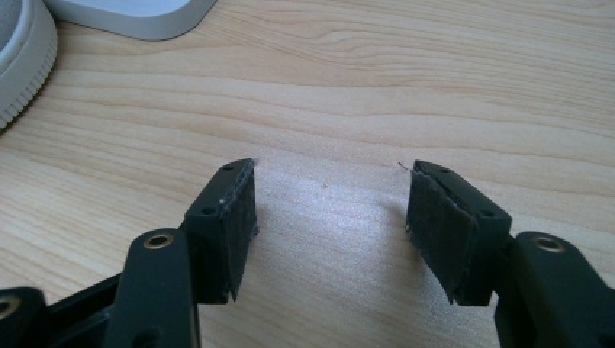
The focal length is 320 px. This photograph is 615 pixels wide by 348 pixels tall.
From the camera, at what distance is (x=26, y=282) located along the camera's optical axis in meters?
0.099

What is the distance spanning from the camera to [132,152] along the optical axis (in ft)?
0.400

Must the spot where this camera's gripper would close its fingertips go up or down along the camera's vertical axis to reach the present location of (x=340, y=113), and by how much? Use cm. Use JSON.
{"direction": "up", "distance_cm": 3.4}

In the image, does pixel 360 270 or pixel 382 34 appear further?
pixel 382 34

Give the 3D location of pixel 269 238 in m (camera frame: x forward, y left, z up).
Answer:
(0.107, 0.013, -0.022)

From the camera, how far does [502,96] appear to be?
0.141 meters

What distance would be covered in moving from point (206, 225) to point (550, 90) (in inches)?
6.34

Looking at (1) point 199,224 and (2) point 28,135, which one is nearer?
(1) point 199,224

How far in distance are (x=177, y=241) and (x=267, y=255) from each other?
4.5cm

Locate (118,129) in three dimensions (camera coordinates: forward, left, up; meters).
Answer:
(0.127, 0.076, 0.018)

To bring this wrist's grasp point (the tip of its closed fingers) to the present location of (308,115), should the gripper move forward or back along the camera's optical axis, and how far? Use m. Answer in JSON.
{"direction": "forward", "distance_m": 0.020}

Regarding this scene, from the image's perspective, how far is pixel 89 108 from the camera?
0.434 feet

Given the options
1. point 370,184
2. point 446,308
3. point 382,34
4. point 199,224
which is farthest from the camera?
point 382,34

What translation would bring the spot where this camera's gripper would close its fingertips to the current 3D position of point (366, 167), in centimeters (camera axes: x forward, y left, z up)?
(0.9, -1.4, 1.1)

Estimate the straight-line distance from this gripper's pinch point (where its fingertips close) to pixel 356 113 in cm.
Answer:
4.2

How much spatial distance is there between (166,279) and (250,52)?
12.2 cm

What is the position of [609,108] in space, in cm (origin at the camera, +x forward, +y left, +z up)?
(13.8, -13.4, 3.0)

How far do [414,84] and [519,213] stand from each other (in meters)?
0.069

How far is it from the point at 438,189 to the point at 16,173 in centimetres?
14.7

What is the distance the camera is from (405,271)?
0.337 feet

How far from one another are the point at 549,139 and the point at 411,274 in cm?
8.6

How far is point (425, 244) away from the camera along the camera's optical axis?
87mm

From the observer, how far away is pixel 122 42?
0.498 ft

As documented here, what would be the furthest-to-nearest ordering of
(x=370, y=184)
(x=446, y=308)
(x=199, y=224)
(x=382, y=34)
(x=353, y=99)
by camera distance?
(x=382, y=34) > (x=353, y=99) > (x=370, y=184) > (x=446, y=308) > (x=199, y=224)

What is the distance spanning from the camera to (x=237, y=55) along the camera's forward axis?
0.149 m

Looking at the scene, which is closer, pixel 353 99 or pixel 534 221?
pixel 534 221

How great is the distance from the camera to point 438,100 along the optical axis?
5.45 inches
